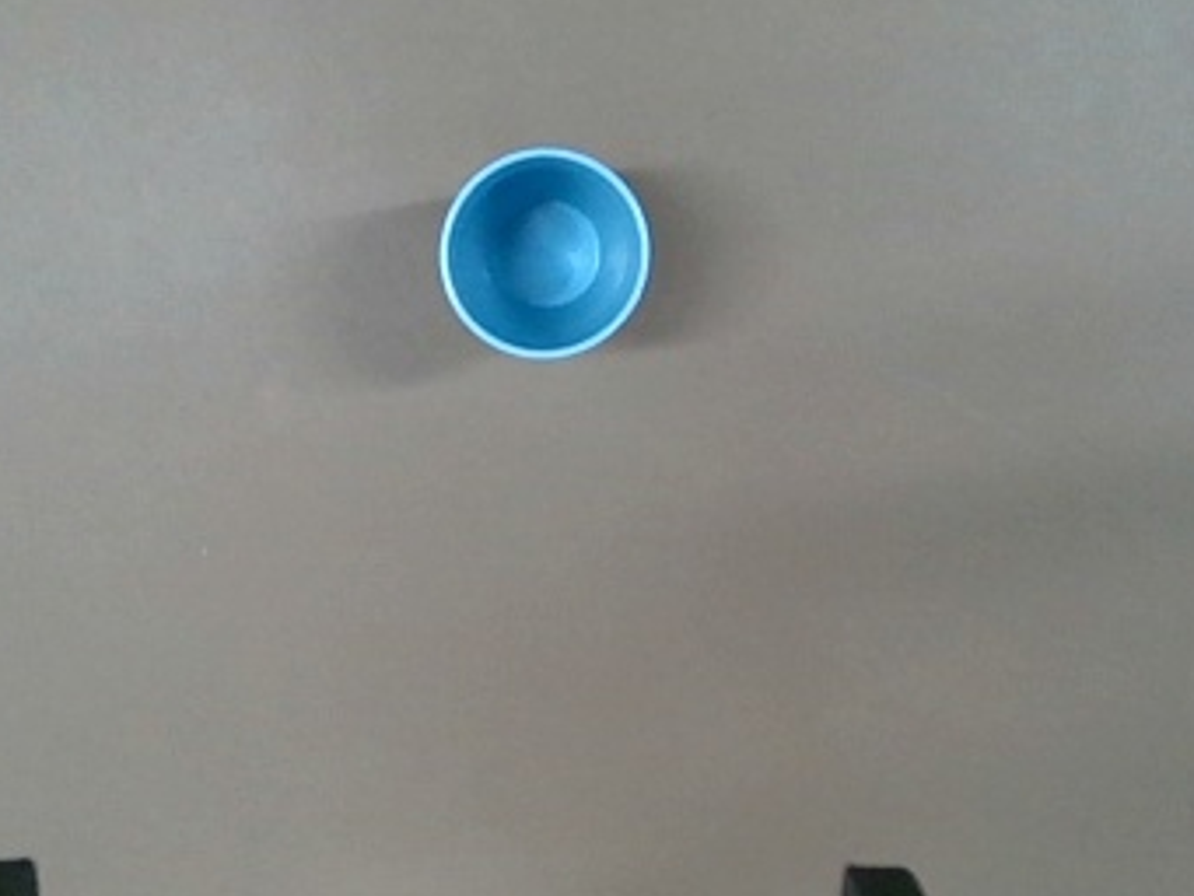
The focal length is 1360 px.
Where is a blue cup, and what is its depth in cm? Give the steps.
Position in the image: (540, 253)
Edges: (546, 148), (546, 358)
Span in the image = 358 − 148 = 210 px
Real span ≈ 8.5 cm
Depth = focal length × real span / span in the image = 1360 × 8.5 / 210 = 55.0 cm
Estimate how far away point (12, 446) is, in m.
0.62
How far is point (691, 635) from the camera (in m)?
0.63
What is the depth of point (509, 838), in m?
0.64
